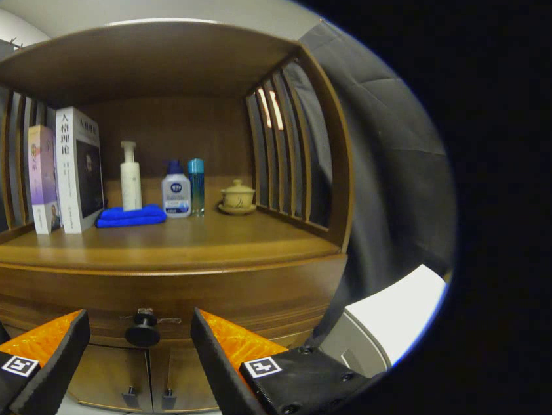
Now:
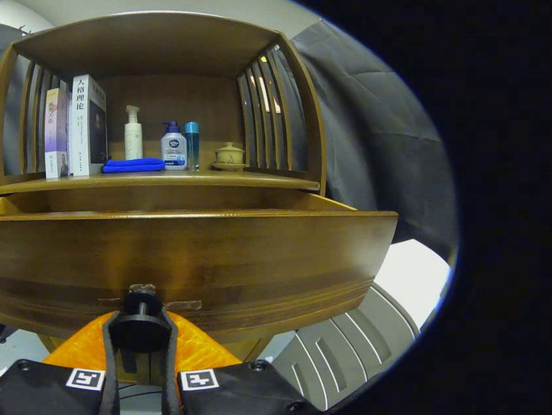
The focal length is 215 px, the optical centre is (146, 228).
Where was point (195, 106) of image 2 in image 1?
[199, 134]
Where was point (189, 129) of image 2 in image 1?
[193, 168]
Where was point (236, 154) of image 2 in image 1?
[245, 197]
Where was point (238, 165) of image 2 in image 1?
[248, 208]
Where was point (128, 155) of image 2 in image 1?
[125, 203]
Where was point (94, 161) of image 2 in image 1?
[87, 212]
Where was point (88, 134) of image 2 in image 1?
[78, 183]
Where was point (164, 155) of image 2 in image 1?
[166, 202]
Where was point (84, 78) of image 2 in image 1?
[69, 112]
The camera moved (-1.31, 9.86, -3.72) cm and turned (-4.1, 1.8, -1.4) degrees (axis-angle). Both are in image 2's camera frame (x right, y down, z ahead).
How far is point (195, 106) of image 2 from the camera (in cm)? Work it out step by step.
Match in image 1: (199, 134)
Lens distortion: too large to triangulate
Estimated depth ≈ 51.4 cm
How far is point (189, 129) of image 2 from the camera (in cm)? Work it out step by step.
Match in image 1: (193, 168)
Lens distortion: too large to triangulate
Estimated depth ≈ 45.6 cm
